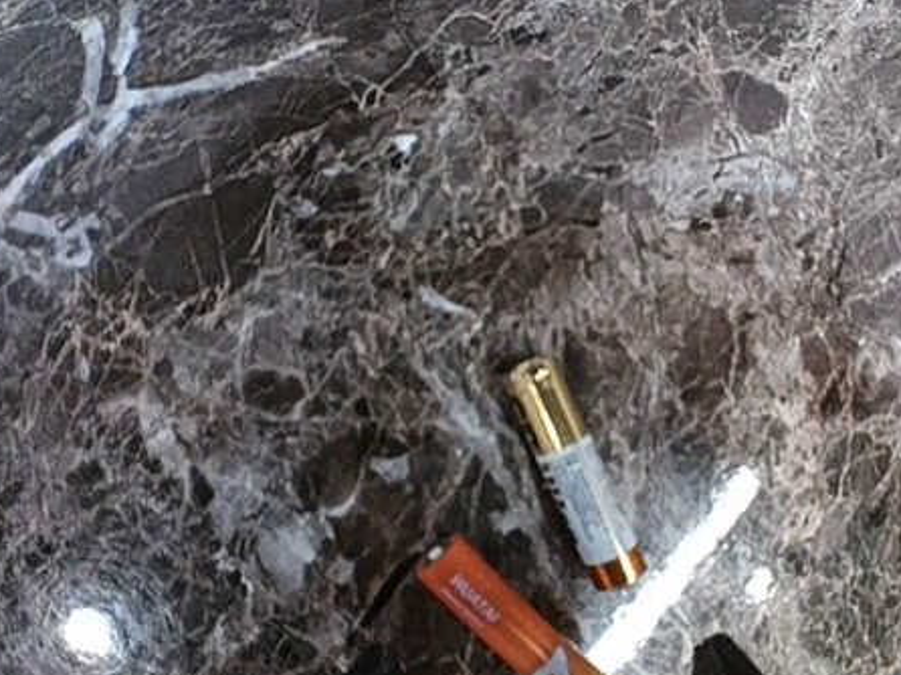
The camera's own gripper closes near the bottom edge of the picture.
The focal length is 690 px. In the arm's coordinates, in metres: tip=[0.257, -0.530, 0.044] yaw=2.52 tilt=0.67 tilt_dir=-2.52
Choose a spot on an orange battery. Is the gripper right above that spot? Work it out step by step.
Orange battery: at (459, 574)
Going straight down, the gripper lands at: (526, 641)
Gap right in the image ≈ -0.011 m
Gap up in the image ≈ 0.012 m
Image right, in the arm's axes = (cos(yaw), sin(yaw)) = (cos(2.52), sin(2.52)) = (-0.813, 0.582)
Image up, in the arm's axes = (-sin(yaw), cos(yaw)) = (-0.582, -0.813)
Move = gap right × image right + gap up × image up = -0.011 × (-0.813, 0.582) + 0.012 × (-0.582, -0.813) = (0.002, -0.016) m
Target = tip + move = (0.257, -0.530) + (0.002, -0.016) = (0.259, -0.546) m
Distance to move = √(0.002² + (-0.016)²) = 0.016 m
Lined up (within 0.02 m)? 0.016 < 0.02, so yes
